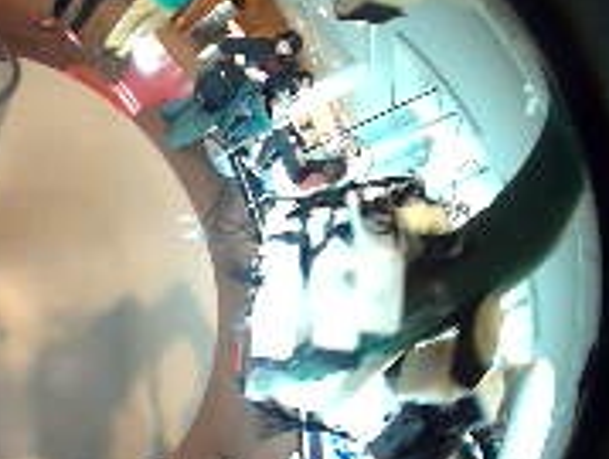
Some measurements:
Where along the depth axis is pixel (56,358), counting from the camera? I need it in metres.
0.179 m
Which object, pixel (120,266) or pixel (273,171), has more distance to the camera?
Pixel (273,171)
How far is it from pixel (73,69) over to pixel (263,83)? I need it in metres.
2.047 m
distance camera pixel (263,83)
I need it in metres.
2.665 m
